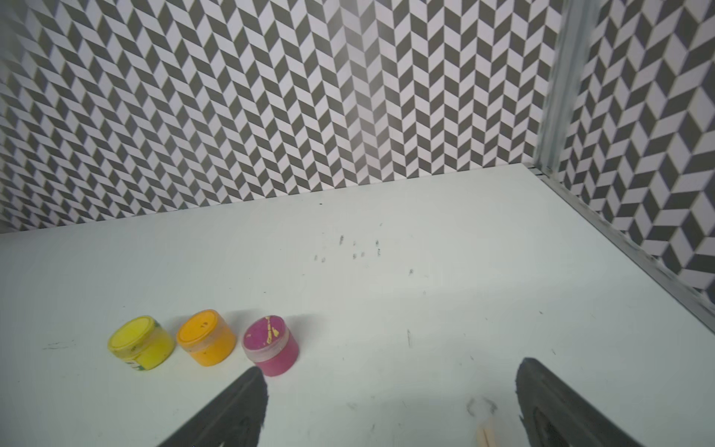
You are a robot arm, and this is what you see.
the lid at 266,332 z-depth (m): 0.205
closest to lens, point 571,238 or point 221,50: point 571,238
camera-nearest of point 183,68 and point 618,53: point 618,53
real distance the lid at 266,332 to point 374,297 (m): 0.108
